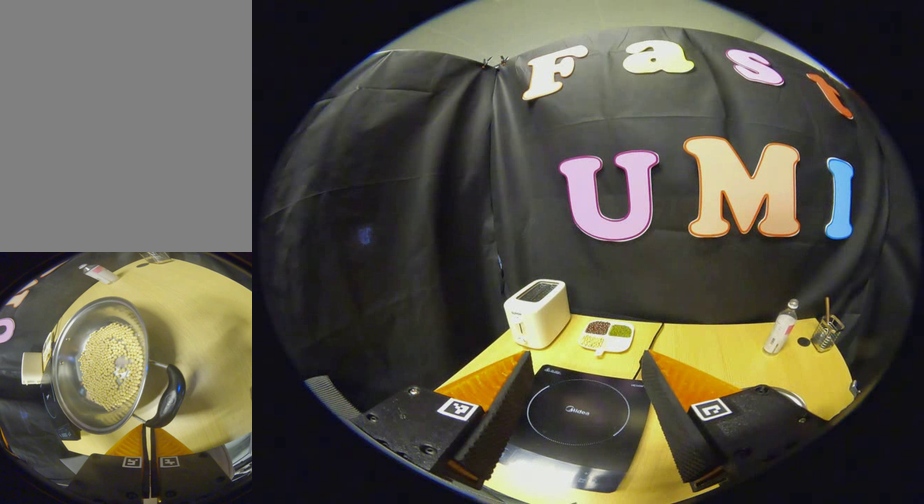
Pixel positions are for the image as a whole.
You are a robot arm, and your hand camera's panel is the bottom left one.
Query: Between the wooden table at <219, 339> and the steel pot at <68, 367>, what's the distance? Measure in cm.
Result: About 34.4 cm, straight-line.
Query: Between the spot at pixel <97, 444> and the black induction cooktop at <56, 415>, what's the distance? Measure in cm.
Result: About 19.5 cm, straight-line.
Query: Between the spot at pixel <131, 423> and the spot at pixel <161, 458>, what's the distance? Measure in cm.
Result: About 16.8 cm, straight-line.
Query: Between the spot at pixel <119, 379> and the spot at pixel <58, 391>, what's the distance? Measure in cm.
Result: About 16.4 cm, straight-line.
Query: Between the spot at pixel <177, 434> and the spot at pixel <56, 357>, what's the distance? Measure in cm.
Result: About 33.1 cm, straight-line.
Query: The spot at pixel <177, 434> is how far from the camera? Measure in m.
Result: Approximately 0.160 m.
